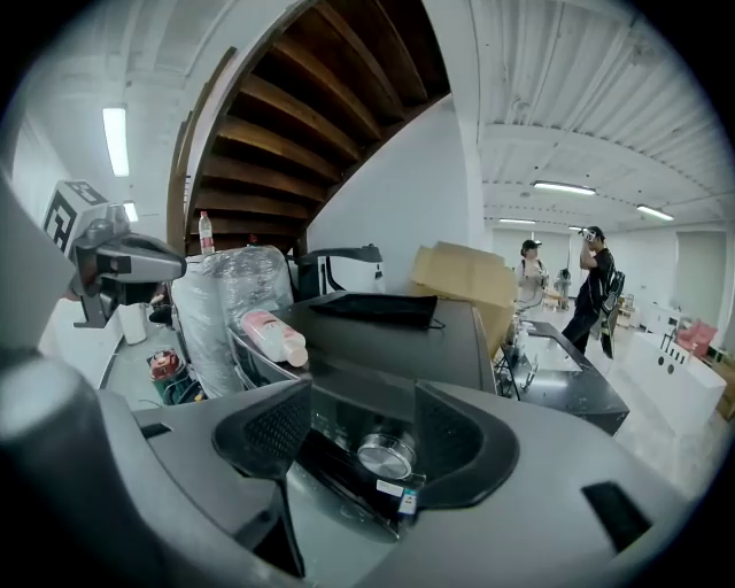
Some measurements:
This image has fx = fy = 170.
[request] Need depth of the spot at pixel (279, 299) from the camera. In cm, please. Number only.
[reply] 87.3
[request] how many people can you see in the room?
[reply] two people
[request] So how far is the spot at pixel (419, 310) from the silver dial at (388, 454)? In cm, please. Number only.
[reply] 36.8
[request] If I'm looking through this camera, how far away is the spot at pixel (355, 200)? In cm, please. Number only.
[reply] 156.5
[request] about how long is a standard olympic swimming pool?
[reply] 50 meters
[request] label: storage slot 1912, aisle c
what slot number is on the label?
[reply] 1912
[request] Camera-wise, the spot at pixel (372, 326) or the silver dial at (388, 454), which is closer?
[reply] silver dial at (388, 454)
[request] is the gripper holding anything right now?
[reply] no, its jaws are open and empty
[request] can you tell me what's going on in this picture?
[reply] a fisheye view past an open gripper shows a dark tabletop with a pink bottle on it, a curved wooden staircase above, and people standing in a bright white room.
